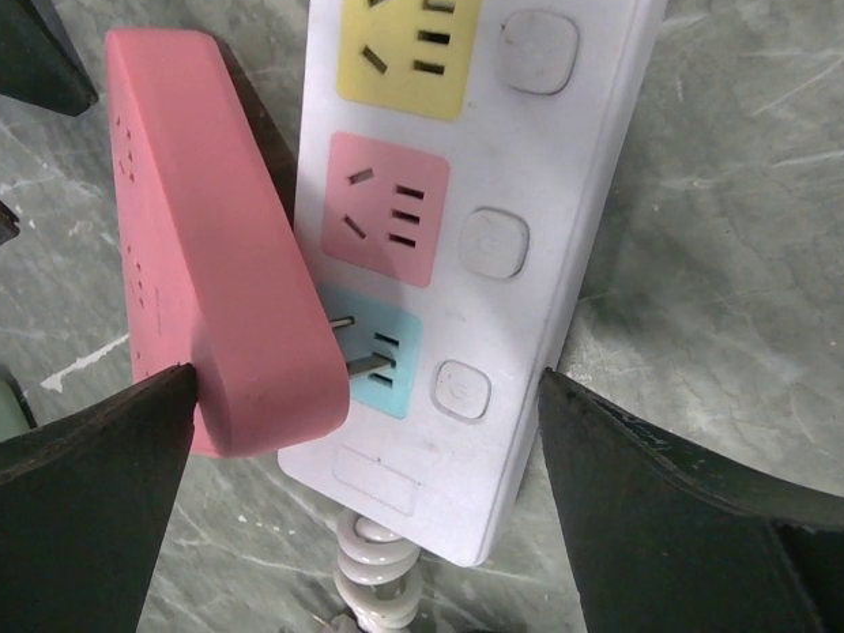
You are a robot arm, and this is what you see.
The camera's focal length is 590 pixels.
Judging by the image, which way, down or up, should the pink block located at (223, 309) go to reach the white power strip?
up
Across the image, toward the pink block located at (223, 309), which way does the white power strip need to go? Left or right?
left
